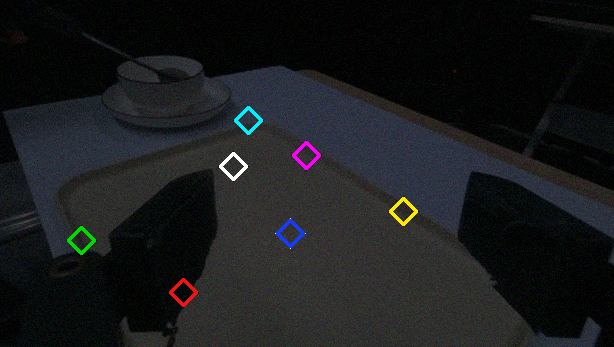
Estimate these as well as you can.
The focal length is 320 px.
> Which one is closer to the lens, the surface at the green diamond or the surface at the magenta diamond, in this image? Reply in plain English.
Depth-wise, of the surface at the green diamond and the surface at the magenta diamond, the nearer is the surface at the green diamond.
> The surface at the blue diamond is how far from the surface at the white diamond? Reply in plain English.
The surface at the white diamond and the surface at the blue diamond are 0.125 m apart.
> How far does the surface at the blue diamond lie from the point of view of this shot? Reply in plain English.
Along the camera's viewing axis, the surface at the blue diamond is 0.294 m out.
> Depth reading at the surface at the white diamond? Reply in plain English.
In camera coordinates, the surface at the white diamond has a depth of 0.375 m.
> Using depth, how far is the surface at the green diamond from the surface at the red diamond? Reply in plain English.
Measured in 3D, the distance from the surface at the green diamond to the surface at the red diamond is 0.249 m.
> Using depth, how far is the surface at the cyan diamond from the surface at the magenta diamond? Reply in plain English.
The actual distance between the surface at the cyan diamond and the surface at the magenta diamond is close to 0.126 m.
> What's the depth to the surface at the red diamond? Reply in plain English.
In this image, the depth of the surface at the red diamond is roughly 0.075 m.
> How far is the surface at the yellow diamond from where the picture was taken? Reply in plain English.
The range from the camera to the surface at the yellow diamond is 0.328 m.
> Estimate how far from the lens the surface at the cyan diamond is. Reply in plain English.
Seen from the camera, the surface at the cyan diamond lies at a depth of 0.481 m.
